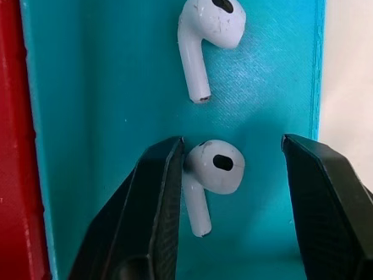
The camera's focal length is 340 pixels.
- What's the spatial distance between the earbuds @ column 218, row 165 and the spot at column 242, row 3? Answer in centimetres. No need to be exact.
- around 5 centimetres
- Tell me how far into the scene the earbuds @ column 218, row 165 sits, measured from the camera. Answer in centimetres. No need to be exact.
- around 10 centimetres
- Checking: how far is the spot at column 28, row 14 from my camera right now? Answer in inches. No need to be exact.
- around 3 inches
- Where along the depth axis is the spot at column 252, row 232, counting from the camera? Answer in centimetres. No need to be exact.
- around 11 centimetres
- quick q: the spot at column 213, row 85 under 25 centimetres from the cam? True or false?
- true
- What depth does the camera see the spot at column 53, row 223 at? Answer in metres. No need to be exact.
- around 0.08 metres
